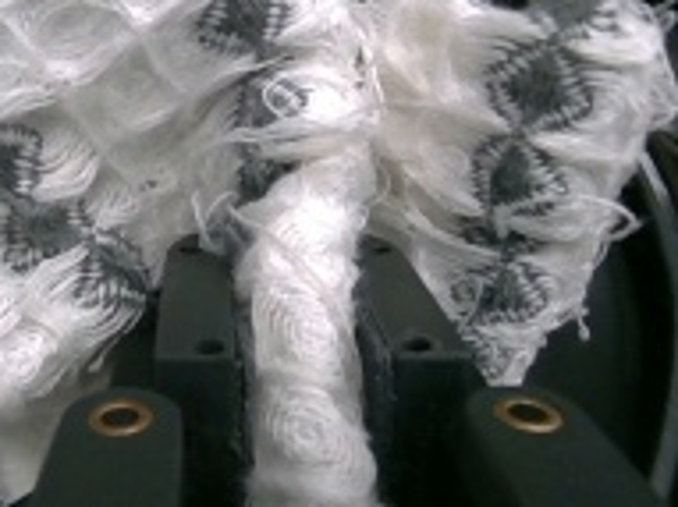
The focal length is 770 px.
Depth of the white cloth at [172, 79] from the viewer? ~0.099 metres
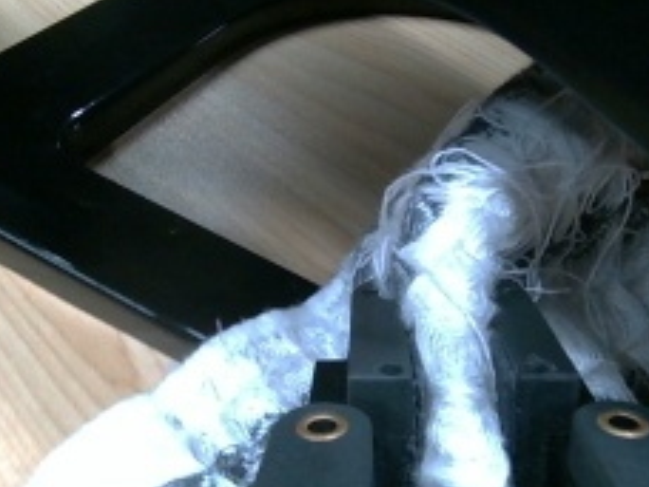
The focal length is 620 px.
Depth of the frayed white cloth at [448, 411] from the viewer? ~0.077 metres
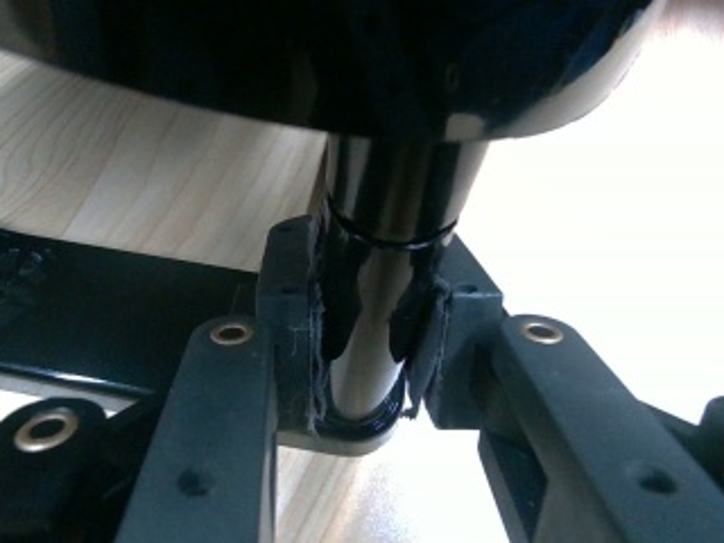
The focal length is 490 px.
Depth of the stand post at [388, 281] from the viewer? ~0.079 metres
